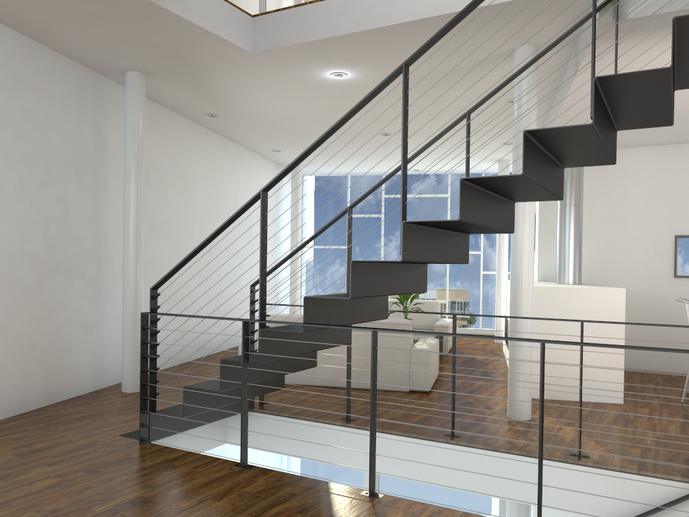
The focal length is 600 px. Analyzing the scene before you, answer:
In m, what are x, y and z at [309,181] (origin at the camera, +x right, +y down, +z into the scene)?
(-0.56, -1.47, 9.49)

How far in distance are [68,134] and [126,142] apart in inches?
16.0

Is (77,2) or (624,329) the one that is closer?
(77,2)

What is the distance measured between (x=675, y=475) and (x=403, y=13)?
285cm

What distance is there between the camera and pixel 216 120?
19.4 ft

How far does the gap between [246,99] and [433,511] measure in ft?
12.9

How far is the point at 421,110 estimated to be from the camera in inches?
213

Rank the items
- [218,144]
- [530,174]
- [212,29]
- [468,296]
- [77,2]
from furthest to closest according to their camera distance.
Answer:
[468,296]
[218,144]
[212,29]
[77,2]
[530,174]

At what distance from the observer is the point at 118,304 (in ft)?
15.8

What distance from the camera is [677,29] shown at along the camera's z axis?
2116 millimetres

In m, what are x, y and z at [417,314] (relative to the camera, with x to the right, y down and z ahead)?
(0.89, 0.49, 7.29)

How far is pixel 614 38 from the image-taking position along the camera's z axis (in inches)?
124

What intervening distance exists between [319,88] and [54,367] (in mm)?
2882

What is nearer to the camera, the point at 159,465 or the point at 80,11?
the point at 159,465

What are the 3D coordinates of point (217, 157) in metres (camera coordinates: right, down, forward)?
(-1.39, -1.28, 6.54)

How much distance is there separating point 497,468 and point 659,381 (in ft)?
9.29

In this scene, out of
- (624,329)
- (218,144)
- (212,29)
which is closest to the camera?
(212,29)

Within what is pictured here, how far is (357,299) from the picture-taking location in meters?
3.21

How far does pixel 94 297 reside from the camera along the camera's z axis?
4508mm

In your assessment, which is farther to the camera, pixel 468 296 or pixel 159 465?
pixel 468 296

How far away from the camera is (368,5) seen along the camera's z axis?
11.8ft

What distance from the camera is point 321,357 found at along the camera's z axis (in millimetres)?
4805

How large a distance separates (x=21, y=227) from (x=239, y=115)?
2.51 metres
